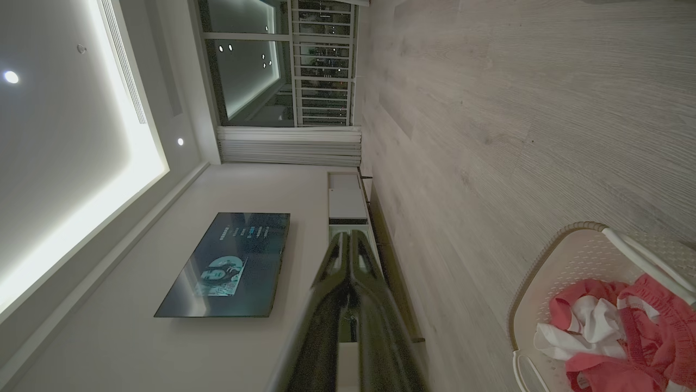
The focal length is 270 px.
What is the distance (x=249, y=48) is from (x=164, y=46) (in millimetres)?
1099

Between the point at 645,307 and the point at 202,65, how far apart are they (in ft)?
14.52

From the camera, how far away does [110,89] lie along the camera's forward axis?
9.033ft

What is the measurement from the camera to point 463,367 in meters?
1.02

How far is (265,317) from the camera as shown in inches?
60.41

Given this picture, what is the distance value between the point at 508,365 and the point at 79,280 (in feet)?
8.62

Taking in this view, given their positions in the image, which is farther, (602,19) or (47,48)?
(47,48)

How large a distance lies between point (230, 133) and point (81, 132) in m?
1.56

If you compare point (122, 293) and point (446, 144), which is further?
point (122, 293)

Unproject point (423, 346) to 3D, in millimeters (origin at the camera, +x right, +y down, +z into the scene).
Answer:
(413, 813, 1449)

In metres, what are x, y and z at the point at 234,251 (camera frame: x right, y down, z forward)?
(-0.834, 0.413, 1.997)

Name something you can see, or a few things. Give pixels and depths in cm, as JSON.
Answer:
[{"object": "basket", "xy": [566, 256], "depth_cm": 42.4}, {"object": "wall-mounted screen", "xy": [228, 267], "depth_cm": 185.1}, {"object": "low cabinet", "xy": [345, 202], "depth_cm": 236.3}]

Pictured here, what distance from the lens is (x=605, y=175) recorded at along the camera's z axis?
476mm

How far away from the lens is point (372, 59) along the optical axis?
10.097 ft

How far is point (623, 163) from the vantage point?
44.3cm

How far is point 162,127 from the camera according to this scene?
10.454 ft

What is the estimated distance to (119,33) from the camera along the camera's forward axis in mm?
2668

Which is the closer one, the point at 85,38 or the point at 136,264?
the point at 136,264
